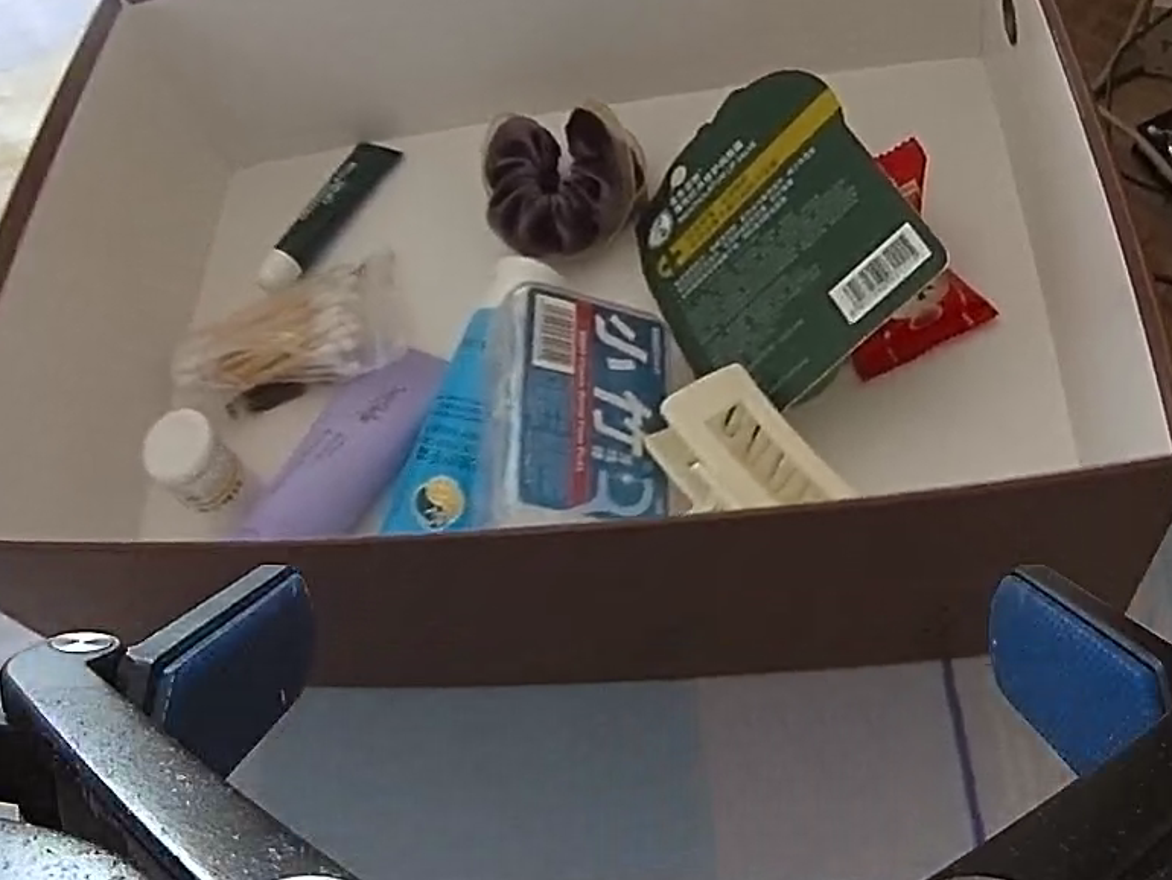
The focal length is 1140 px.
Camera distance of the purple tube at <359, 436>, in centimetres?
about 38.0 centimetres

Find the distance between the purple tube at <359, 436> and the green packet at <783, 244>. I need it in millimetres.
about 156 millimetres

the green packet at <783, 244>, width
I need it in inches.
about 3.5 inches

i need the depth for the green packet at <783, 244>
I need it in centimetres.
about 35.8 centimetres

